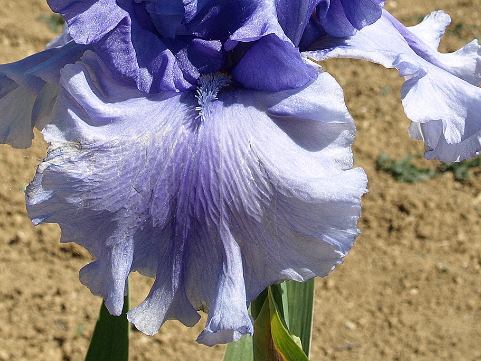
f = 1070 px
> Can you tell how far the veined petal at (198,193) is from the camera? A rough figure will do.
29 cm
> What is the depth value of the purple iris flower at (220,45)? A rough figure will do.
31 cm
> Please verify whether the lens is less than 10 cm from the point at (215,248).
no
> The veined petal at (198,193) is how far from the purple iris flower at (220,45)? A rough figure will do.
4 cm
